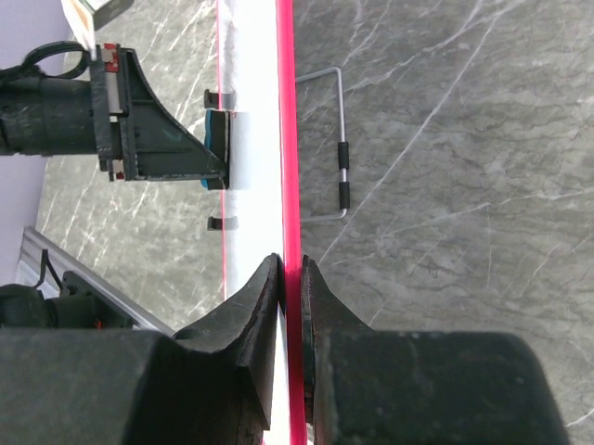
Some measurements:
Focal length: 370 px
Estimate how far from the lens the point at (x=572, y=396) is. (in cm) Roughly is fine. 26 centimeters
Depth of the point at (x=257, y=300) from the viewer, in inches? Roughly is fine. 4 inches
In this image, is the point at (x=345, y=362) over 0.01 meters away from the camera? Yes
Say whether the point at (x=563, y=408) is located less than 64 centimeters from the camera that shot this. Yes
